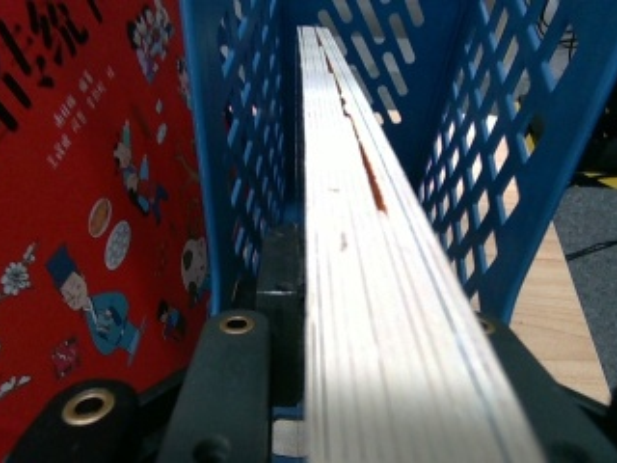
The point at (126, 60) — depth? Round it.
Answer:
14 centimeters
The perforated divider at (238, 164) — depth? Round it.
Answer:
13 centimeters
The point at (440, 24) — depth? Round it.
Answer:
19 centimeters
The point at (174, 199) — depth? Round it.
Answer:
17 centimeters
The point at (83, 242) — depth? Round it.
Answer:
11 centimeters
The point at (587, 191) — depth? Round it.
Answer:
109 centimeters
